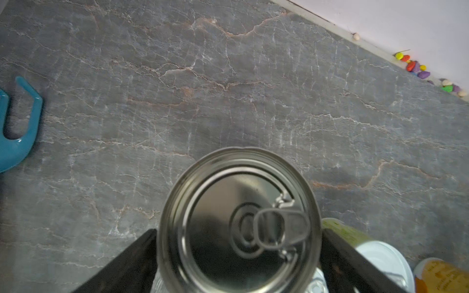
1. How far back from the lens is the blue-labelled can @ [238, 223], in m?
Around 0.09 meters.
